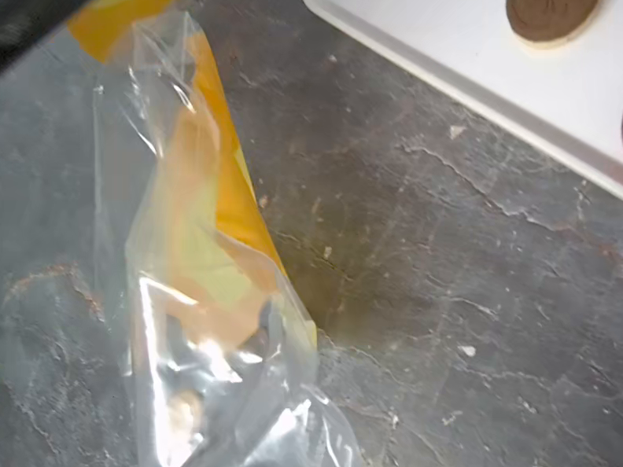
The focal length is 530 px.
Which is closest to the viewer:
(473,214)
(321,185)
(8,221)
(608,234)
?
(608,234)

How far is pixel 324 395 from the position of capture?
0.655 feet

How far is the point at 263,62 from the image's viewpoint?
276 millimetres

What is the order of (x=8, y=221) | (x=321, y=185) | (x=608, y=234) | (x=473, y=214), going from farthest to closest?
1. (x=8, y=221)
2. (x=321, y=185)
3. (x=473, y=214)
4. (x=608, y=234)

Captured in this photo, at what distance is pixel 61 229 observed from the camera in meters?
0.35

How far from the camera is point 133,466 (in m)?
0.26

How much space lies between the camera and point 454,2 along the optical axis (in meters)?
0.21

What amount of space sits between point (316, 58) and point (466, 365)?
152 mm

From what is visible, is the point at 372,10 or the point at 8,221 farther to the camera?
the point at 8,221

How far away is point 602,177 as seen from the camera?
154mm

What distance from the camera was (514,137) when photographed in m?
0.18

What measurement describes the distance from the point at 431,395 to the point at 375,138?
9.9 centimetres

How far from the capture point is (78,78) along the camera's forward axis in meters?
0.40

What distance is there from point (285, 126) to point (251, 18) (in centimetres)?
7.4

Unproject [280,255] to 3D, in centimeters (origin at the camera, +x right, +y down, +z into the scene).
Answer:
(-1.2, 0.9, 23.3)

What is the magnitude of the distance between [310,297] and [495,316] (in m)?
0.08

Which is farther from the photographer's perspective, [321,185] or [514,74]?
[321,185]

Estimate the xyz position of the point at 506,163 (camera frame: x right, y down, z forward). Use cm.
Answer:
(6.9, -2.3, 18.0)

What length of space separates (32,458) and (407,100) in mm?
272

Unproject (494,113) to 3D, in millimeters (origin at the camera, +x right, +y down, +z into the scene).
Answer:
(64, -39, 180)

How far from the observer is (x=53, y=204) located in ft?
1.21

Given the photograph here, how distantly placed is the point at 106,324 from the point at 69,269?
0.185 feet

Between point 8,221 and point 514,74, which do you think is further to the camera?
point 8,221
